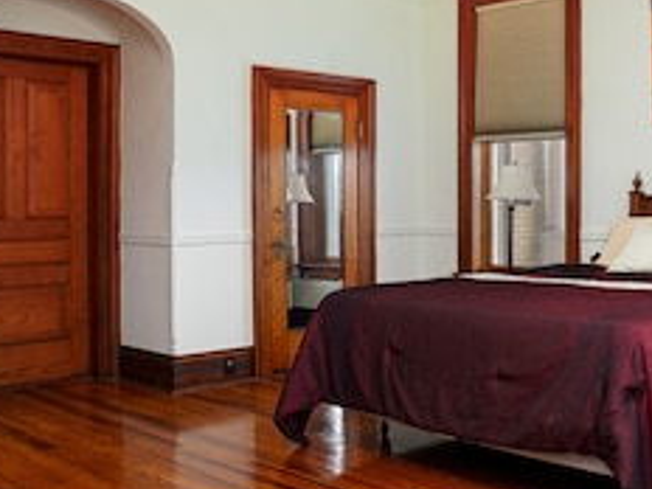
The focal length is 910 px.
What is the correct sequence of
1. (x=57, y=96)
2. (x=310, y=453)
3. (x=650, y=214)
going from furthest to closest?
1. (x=57, y=96)
2. (x=650, y=214)
3. (x=310, y=453)

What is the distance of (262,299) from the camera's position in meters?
6.08

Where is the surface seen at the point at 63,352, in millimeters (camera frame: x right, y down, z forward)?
(-1568, 665, 6290)

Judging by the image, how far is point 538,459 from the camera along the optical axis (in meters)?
3.59

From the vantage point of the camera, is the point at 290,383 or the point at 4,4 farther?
the point at 4,4

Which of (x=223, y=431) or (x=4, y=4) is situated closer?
(x=223, y=431)

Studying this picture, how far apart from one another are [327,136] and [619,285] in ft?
9.40

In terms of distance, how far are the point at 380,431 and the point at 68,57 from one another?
127 inches

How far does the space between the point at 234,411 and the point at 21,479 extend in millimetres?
1277

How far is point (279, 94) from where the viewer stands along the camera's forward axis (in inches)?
241

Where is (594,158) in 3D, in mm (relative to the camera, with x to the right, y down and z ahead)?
(1721, -550, 5657)

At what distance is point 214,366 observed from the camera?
19.4 feet

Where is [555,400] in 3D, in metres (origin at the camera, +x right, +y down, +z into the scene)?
(0.80, 0.55, 3.14)

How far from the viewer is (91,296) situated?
6373 millimetres

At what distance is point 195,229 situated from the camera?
584 cm

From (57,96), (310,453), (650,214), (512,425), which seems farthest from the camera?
(57,96)

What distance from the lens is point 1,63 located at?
5.96 meters

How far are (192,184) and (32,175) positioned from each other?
3.32 ft

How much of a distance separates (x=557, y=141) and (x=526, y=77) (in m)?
0.59

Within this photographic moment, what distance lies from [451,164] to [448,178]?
0.35 feet

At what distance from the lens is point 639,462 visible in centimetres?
287

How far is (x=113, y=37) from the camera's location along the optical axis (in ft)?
20.5

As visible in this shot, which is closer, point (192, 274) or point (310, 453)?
point (310, 453)
